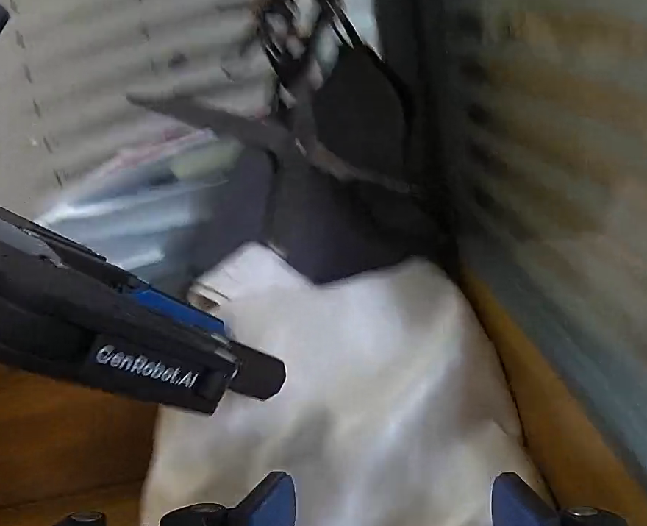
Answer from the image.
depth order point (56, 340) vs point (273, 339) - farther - point (273, 339)
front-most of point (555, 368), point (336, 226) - point (555, 368)
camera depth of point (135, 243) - 28.4 cm
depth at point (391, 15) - 25.0 cm
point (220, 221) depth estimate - 26.8 cm
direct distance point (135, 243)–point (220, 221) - 5.3 cm
